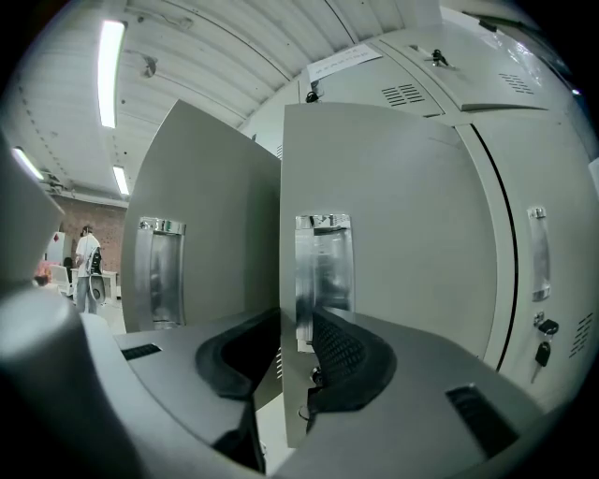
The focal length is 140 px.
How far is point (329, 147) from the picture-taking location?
12.1cm

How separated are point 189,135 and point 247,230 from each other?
132mm

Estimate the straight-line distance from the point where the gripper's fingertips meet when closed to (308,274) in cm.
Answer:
2.8

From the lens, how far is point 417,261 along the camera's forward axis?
0.100 m

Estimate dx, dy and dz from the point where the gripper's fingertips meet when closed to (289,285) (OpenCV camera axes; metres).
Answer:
(0.001, -0.014, 0.002)

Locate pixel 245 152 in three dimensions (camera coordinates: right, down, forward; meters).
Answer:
(-0.073, -0.118, 0.176)

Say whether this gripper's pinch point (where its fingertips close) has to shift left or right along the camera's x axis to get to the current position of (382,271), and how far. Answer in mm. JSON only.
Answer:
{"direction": "right", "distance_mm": 76}

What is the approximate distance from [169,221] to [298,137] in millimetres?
145

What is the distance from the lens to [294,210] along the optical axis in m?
0.116

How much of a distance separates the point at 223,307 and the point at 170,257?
7.3cm

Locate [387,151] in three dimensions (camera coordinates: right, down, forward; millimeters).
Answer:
(90, -86, 115)

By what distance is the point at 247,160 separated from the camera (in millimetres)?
178

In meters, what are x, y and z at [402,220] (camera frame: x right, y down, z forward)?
(0.092, -0.014, 0.106)

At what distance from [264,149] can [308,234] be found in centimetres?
18.0

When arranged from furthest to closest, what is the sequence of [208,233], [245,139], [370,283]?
[245,139], [208,233], [370,283]

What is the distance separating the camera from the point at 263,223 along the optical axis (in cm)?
19.3

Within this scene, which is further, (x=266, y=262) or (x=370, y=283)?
(x=266, y=262)

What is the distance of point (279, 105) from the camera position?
40.7 cm

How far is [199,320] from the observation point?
110 millimetres

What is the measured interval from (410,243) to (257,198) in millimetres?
185

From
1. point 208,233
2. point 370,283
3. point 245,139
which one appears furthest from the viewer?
point 245,139

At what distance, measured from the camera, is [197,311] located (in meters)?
0.110

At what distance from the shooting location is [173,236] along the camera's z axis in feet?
0.337

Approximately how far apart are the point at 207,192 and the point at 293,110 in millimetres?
131

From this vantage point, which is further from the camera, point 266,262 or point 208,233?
point 266,262

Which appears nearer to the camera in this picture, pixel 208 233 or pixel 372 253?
pixel 372 253

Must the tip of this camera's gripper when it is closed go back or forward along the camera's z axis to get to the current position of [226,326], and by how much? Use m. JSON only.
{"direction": "back", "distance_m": 0.041}
